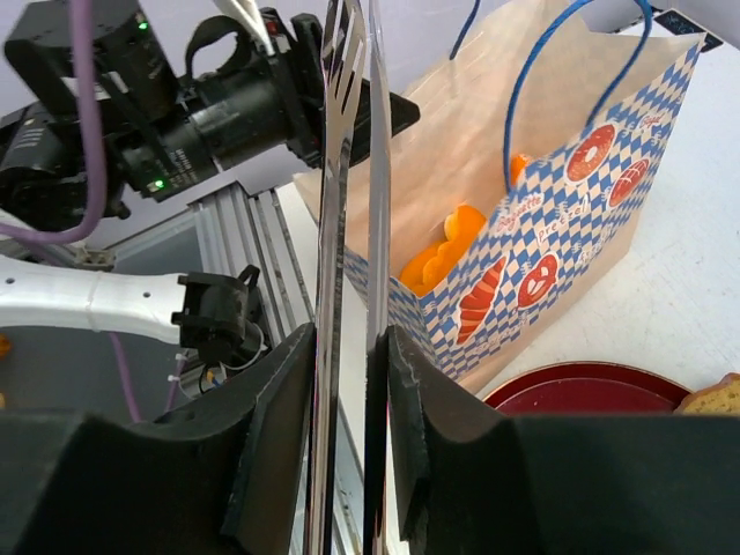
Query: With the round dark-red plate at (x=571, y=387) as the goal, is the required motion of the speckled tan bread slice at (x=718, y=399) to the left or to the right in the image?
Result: left
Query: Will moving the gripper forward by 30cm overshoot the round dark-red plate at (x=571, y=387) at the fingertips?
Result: Yes
